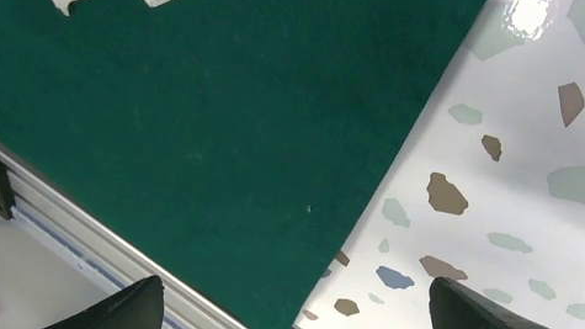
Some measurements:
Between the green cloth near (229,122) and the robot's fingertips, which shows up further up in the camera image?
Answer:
the green cloth near (229,122)
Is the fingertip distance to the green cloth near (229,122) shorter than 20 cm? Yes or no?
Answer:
yes
